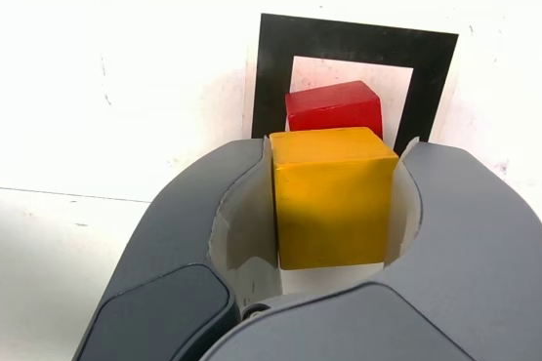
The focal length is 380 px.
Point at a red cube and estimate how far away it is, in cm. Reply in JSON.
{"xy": [334, 106], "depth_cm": 16.2}
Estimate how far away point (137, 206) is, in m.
0.229
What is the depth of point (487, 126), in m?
0.206
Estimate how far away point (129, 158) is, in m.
0.215
